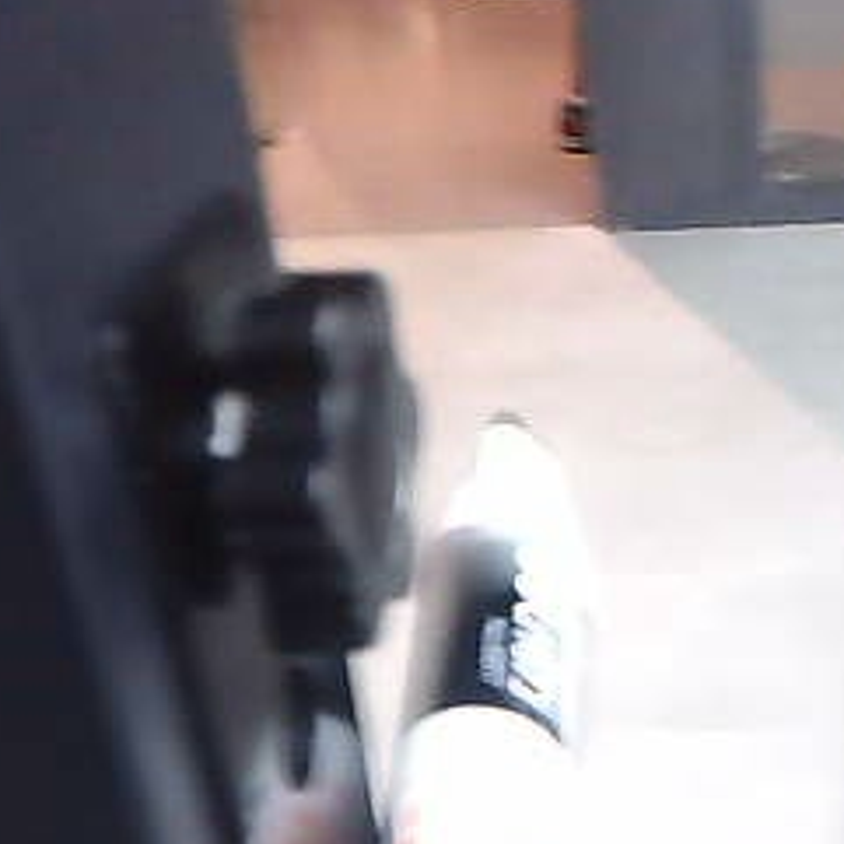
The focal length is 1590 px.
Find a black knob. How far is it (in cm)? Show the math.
Location: (316, 414)
Edge pixels: (311, 274), (311, 649)
Span in the image = 649 - 274 = 375 px
Physical span ≈ 2.3 cm
Depth = focal length × physical span / span in the image = 1590 × 2.3 / 375 = 9.8 cm
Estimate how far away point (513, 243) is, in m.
2.881
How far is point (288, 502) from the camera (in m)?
0.091
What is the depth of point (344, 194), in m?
3.052
